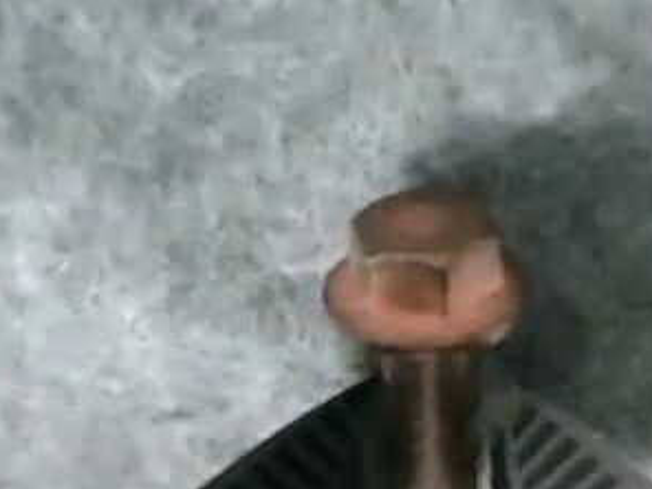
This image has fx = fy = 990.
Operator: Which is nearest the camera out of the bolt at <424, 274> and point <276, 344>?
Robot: bolt at <424, 274>
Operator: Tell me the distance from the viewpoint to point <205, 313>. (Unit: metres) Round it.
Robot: 0.13
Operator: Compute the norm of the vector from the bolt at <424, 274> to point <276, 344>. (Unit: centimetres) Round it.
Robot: 3
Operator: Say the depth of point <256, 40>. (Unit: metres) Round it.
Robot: 0.11
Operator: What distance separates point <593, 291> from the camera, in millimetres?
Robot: 120
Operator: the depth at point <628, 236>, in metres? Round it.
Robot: 0.12
